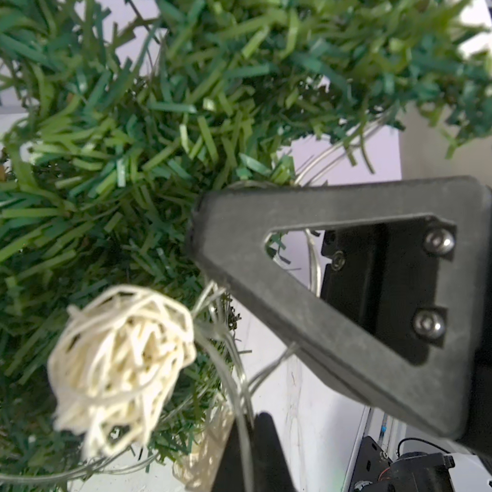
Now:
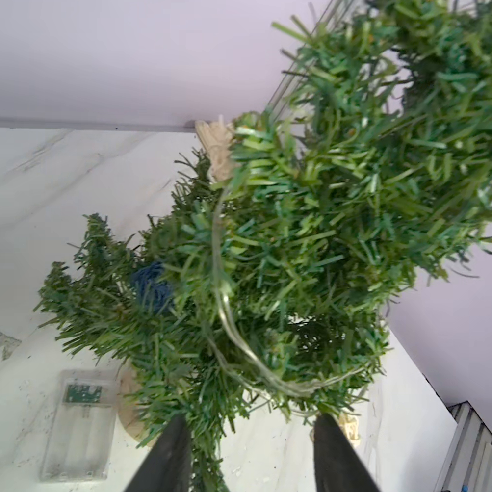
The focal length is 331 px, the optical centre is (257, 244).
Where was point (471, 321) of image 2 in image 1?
hidden
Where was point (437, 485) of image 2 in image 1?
[358, 433]
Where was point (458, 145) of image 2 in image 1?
[207, 106]
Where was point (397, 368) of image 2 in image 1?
hidden
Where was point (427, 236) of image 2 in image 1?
moved
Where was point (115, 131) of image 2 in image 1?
out of view
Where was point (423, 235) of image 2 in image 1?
moved
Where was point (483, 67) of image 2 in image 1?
out of view
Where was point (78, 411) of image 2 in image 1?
out of view
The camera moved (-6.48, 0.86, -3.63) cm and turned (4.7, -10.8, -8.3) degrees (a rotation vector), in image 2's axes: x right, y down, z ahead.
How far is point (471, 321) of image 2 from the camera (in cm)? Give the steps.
Match in image 1: hidden, so can't triangulate
Depth by eye: about 63.5 cm
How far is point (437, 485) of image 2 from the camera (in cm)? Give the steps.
Match in image 1: (358, 433)
Lens distortion: small, but non-square pixels can throw off triangulation
Depth by eye: about 50.8 cm
